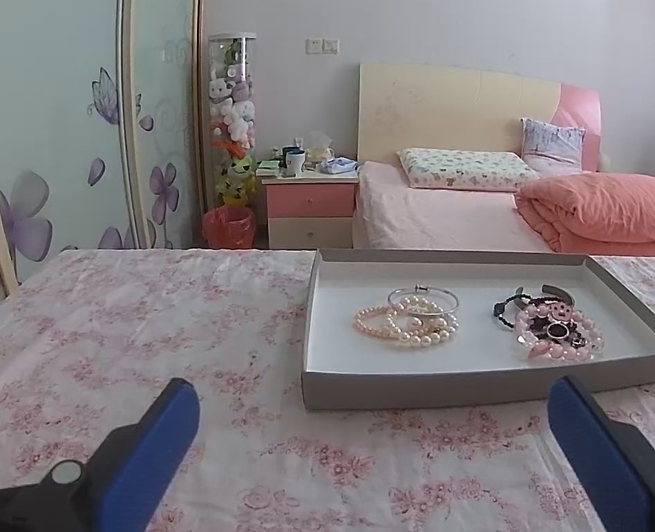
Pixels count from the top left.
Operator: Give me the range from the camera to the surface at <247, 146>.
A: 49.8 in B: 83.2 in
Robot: B
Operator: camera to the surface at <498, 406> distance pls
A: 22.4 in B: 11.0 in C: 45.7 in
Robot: B
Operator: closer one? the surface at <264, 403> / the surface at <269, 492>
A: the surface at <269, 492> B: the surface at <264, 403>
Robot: A
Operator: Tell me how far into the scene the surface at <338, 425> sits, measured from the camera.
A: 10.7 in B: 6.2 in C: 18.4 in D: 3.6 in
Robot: A
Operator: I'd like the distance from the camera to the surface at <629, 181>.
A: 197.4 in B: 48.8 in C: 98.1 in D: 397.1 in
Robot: B
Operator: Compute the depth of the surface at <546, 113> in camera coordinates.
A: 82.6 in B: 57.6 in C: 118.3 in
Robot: A
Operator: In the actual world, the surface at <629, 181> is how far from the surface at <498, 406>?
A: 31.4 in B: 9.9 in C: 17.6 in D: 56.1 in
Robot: D
